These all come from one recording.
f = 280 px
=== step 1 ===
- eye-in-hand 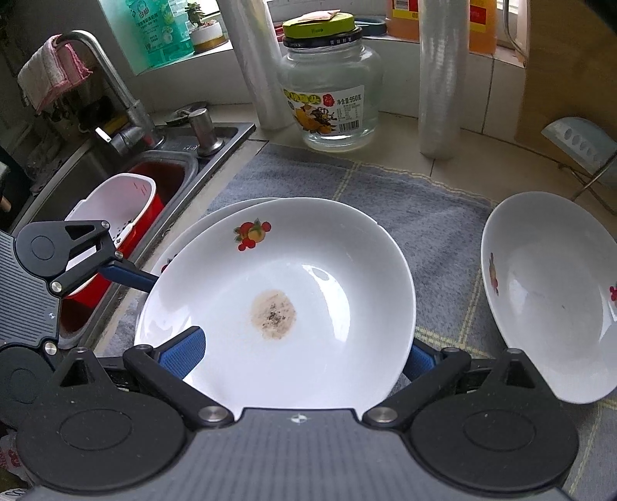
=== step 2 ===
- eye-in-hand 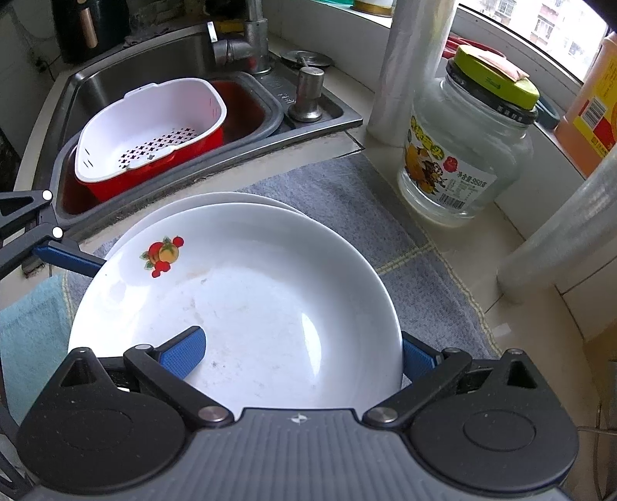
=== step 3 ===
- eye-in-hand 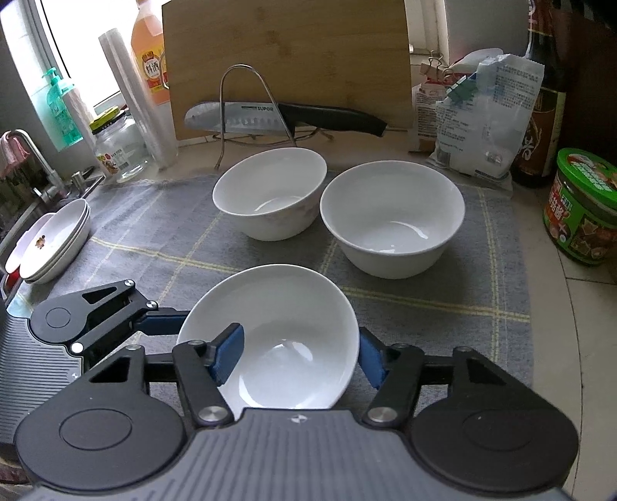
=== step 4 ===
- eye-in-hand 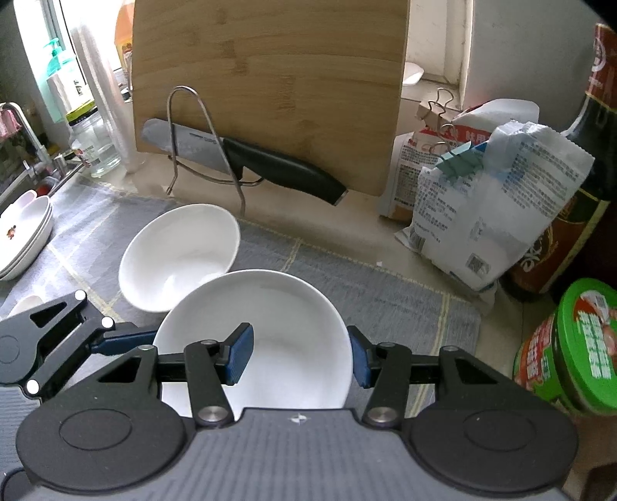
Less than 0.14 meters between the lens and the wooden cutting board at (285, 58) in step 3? No
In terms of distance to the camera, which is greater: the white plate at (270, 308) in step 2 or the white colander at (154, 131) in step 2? The white colander
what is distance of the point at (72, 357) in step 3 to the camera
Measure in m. 0.113 meters
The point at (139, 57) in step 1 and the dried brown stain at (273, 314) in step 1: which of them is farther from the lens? The point at (139, 57) in step 1
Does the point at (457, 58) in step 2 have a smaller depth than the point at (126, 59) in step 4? Yes
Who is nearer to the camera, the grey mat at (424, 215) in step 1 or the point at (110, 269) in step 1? The point at (110, 269) in step 1
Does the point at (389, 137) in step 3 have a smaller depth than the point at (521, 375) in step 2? No
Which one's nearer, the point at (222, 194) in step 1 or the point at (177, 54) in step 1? The point at (222, 194) in step 1
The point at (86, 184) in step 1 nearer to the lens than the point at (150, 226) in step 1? No
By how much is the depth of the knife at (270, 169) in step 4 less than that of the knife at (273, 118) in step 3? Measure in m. 0.077 meters
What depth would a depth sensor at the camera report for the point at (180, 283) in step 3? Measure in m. 0.269 meters
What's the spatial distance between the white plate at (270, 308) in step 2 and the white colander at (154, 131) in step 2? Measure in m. 0.392 meters
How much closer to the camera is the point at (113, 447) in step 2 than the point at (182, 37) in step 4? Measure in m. 0.188 meters
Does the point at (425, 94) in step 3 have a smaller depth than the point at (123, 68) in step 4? Yes
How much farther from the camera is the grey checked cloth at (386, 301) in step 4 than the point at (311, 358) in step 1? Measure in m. 0.079 meters
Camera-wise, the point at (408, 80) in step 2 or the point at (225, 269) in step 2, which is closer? The point at (225, 269) in step 2
